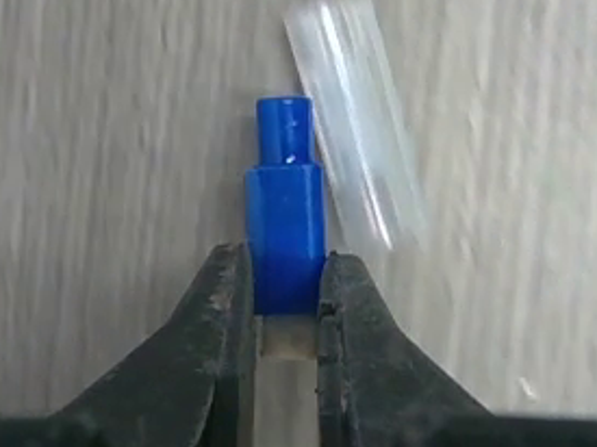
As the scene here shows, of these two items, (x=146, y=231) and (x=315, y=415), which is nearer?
(x=315, y=415)

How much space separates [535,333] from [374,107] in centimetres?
4.7

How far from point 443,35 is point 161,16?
0.048 meters

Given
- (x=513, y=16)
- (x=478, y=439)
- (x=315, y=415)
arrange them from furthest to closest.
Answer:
1. (x=513, y=16)
2. (x=315, y=415)
3. (x=478, y=439)

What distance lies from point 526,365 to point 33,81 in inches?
3.82

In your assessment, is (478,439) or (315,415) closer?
(478,439)

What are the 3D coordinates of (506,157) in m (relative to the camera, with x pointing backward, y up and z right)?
(-0.159, 0.011, 0.035)

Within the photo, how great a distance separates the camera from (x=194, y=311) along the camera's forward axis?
4.47 inches

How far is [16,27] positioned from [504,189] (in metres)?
0.087

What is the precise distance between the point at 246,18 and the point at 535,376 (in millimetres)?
78

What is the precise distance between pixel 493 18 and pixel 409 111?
0.83 inches

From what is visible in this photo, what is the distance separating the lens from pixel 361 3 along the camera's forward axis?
0.156 m

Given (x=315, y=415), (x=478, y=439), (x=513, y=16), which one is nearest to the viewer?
(x=478, y=439)

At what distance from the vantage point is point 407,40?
0.157 meters

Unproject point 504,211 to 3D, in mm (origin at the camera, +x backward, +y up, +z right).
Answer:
(-160, 2, 35)

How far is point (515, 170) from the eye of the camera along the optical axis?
0.159 m

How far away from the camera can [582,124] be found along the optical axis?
158 millimetres

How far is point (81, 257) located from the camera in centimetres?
16.2

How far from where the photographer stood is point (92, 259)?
0.162 meters

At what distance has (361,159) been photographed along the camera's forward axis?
157mm

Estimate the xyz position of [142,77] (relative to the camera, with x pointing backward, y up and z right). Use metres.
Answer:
(-0.158, 0.025, -0.026)

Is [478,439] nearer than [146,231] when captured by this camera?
Yes

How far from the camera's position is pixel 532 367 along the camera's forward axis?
0.162m
